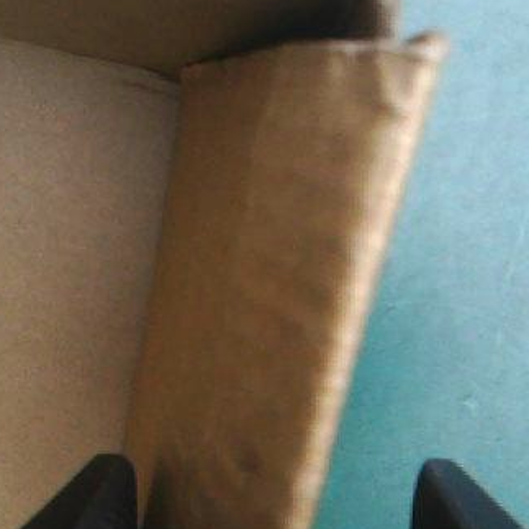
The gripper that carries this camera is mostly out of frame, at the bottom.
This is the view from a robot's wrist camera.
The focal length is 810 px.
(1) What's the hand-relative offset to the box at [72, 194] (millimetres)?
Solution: left: 39 mm / up: 37 mm / forward: 53 mm
